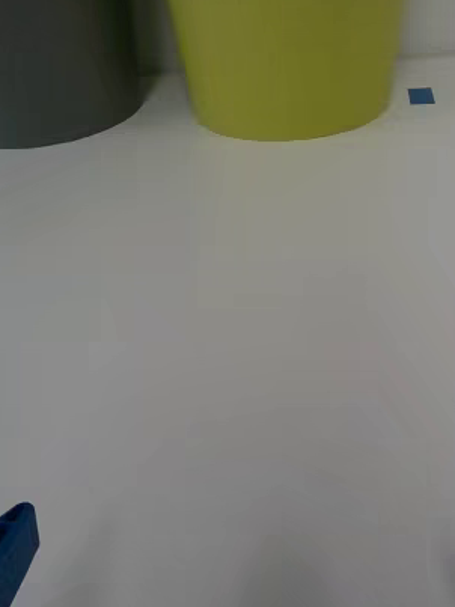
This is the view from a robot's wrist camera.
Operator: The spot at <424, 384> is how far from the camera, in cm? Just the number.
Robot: 22.6
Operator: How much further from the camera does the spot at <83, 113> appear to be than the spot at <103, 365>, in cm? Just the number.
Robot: 21.5
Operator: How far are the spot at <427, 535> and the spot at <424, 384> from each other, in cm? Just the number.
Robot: 6.7
